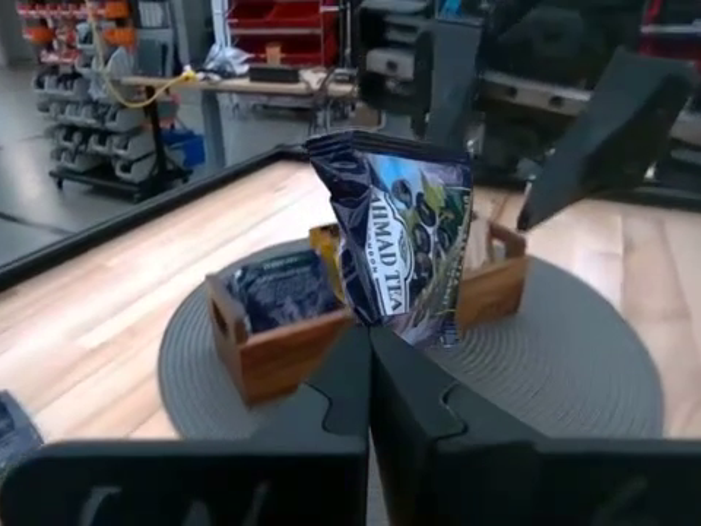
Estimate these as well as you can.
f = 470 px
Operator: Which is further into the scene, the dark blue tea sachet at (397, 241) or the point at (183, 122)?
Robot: the point at (183, 122)
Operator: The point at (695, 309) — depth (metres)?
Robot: 0.415m
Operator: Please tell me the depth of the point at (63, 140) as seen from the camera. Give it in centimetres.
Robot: 316.2cm
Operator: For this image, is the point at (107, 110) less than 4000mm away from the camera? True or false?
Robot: true
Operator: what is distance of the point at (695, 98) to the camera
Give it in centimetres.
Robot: 19.1cm
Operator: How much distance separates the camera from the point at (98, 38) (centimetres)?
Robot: 251.8cm
